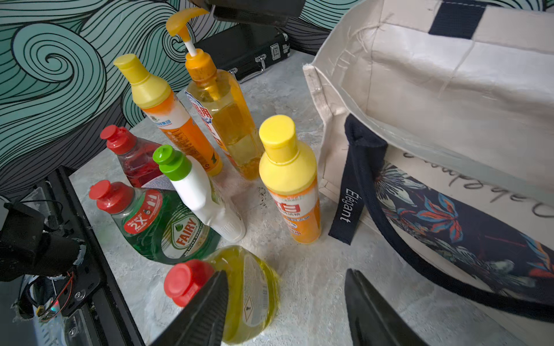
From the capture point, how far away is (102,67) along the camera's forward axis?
0.532 metres

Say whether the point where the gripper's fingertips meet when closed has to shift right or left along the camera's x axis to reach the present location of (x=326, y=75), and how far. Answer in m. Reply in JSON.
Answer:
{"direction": "right", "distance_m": 0.039}

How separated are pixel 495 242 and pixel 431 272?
0.195 ft

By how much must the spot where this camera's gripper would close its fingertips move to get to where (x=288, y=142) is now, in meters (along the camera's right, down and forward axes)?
(0.004, -0.070, 0.045)

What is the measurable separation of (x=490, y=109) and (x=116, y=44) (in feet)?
2.609

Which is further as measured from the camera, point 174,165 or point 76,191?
point 76,191

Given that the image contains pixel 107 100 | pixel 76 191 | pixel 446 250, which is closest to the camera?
pixel 446 250

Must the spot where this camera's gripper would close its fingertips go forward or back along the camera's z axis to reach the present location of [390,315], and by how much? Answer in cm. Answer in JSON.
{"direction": "back", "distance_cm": 3.5}

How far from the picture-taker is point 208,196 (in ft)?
0.802

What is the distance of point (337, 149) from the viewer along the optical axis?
0.879 feet

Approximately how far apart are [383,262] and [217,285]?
0.970ft

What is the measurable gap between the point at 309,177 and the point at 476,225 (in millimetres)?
164

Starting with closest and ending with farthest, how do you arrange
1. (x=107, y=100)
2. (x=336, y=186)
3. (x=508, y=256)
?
1. (x=508, y=256)
2. (x=336, y=186)
3. (x=107, y=100)

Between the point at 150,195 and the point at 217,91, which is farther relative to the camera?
the point at 217,91

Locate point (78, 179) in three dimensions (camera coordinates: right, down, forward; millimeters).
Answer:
(-537, 19, 510)

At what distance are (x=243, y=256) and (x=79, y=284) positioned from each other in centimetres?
36.7

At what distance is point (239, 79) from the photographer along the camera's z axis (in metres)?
0.597

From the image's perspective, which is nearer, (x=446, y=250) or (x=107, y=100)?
(x=446, y=250)

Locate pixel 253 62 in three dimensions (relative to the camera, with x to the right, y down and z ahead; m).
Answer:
(-0.086, -0.307, 0.586)

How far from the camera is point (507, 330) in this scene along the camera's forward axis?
9.41 inches

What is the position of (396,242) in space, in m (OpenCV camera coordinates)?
(0.122, 0.071, 0.208)

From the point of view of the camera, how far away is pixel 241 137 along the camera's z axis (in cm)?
32.2

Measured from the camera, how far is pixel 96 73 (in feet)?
1.734

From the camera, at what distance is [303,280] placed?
0.304 metres

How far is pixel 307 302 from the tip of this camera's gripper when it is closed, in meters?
0.237

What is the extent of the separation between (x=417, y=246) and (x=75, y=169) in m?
0.868

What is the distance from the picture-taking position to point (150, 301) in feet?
1.075
